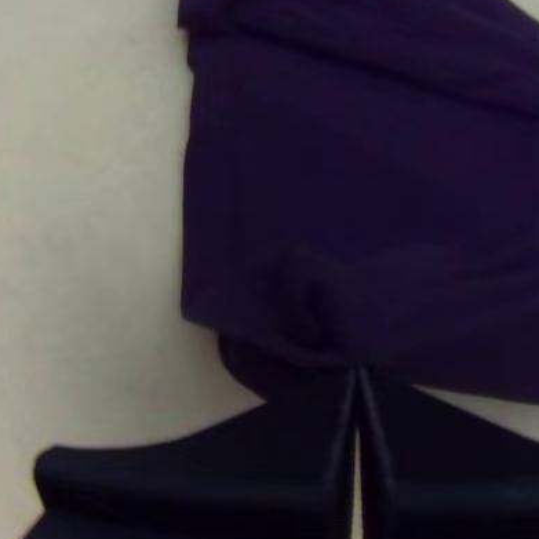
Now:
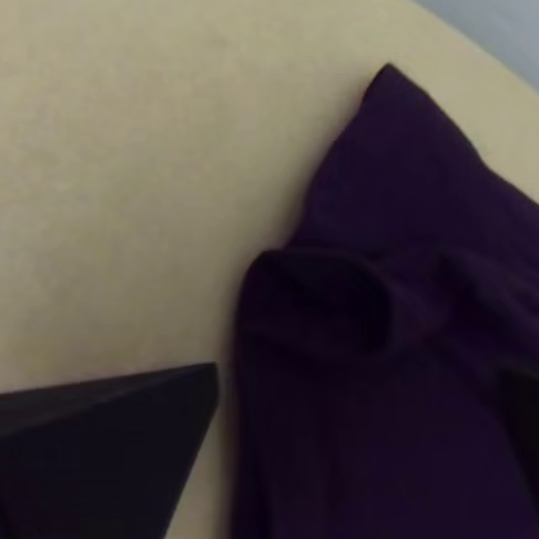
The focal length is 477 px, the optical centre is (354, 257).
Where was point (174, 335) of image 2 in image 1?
[135, 24]
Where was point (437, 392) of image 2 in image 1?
[306, 11]
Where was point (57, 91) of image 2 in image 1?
out of view
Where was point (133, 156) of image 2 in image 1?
out of view
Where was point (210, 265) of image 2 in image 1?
out of view
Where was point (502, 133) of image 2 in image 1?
out of view
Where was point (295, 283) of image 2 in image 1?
out of view
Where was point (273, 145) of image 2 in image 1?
out of view
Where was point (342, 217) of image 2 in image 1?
out of view
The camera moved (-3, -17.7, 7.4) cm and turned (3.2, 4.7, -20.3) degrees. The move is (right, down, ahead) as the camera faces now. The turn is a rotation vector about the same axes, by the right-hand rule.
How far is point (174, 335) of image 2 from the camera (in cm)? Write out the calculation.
Match in image 1: (135, 24)
Lens distortion: too large to triangulate
Estimated depth ≈ 14.3 cm
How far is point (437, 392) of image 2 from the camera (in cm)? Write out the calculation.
Match in image 1: (306, 11)
Lens distortion: too large to triangulate
Estimated depth ≈ 17.0 cm
